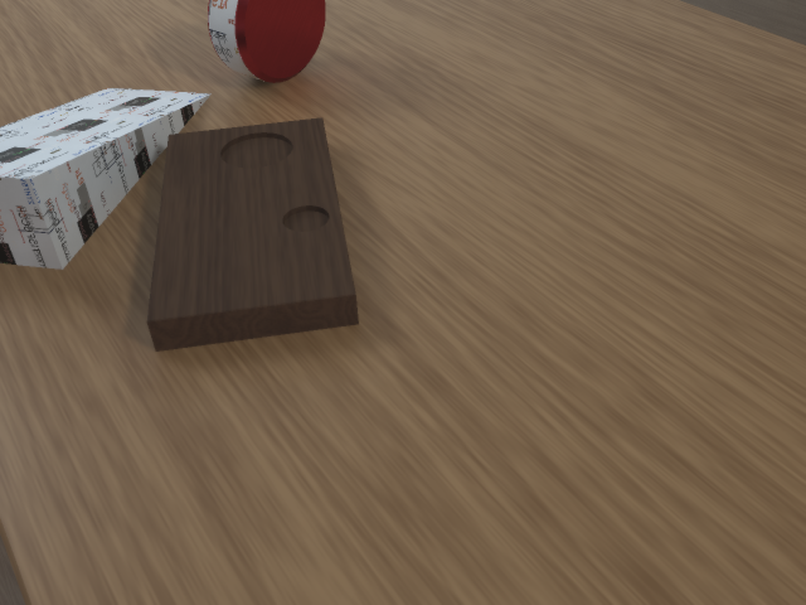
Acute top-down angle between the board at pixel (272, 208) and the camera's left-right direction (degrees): 81°
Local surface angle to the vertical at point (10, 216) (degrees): 0°
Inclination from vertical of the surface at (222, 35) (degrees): 0°
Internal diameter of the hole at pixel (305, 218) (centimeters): 2.4 centimeters
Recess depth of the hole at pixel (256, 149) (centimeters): 0.3 centimeters
